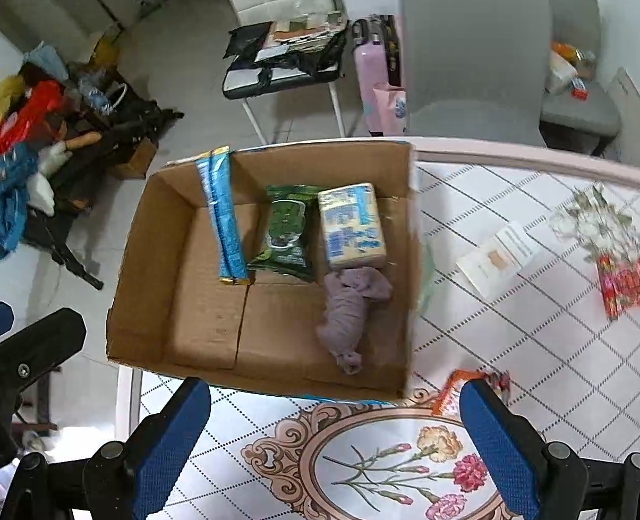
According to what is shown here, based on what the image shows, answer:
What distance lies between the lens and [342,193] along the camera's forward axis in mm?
365

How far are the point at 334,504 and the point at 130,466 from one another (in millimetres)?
335

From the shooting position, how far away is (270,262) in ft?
1.230

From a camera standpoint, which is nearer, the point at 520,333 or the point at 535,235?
the point at 520,333

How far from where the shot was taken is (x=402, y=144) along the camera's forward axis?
0.312 meters

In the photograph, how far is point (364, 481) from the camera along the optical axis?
302 mm

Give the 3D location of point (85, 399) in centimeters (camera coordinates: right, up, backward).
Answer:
(-120.5, -67.0, -123.7)

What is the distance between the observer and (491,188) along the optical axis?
1.257 ft

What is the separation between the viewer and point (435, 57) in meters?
0.660

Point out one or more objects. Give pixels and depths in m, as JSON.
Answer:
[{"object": "small white carton", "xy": [496, 258], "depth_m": 0.351}, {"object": "crumpled purple cloth", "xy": [347, 317], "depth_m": 0.319}, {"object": "open cardboard box", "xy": [150, 275], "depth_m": 0.388}, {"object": "long blue pack", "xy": [225, 221], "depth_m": 0.366}, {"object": "yellow-and-blue tissue pack", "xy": [352, 226], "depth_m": 0.347}, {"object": "orange wrapper", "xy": [449, 394], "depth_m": 0.301}]

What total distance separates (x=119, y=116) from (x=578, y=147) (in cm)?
217.7

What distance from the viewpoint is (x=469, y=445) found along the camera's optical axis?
11.40 inches

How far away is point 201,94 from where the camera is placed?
1.715 m

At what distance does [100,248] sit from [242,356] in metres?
1.593

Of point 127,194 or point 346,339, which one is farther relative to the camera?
point 127,194

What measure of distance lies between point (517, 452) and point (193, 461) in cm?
42.5

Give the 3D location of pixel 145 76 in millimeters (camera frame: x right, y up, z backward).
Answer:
(-1396, 1494, -2053)
